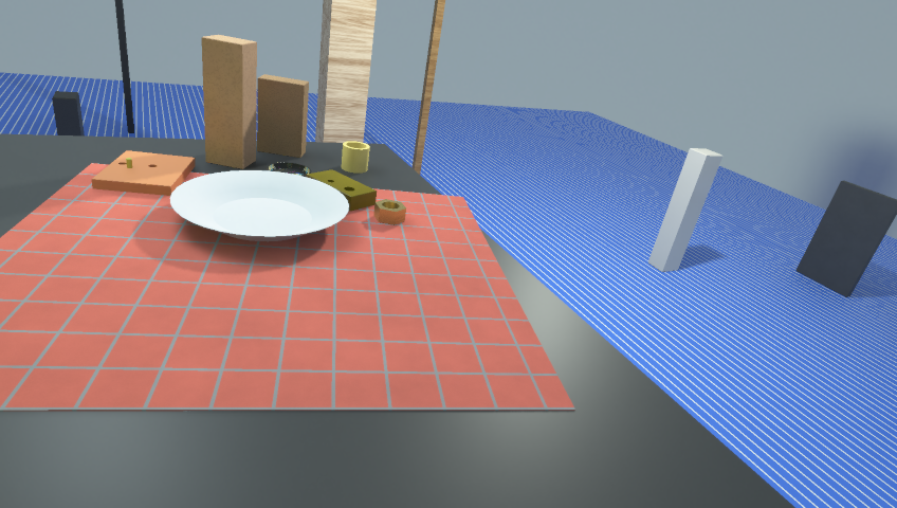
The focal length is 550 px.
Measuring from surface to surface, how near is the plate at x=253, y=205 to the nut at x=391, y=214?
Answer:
0.036m
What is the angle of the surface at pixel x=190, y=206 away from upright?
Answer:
59°
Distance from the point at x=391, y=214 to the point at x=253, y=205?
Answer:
0.151m
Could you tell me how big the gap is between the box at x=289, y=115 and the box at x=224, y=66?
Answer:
0.039m
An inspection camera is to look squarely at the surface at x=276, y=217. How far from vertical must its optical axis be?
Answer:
0°
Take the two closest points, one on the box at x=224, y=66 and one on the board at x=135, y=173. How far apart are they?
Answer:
0.021m
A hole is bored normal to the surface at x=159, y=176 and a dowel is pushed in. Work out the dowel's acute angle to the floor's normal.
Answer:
0°
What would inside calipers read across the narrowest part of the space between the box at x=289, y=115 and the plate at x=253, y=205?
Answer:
0.134m
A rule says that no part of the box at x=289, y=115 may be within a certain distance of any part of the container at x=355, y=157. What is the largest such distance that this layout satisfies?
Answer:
0.059m
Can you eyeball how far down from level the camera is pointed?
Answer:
26°
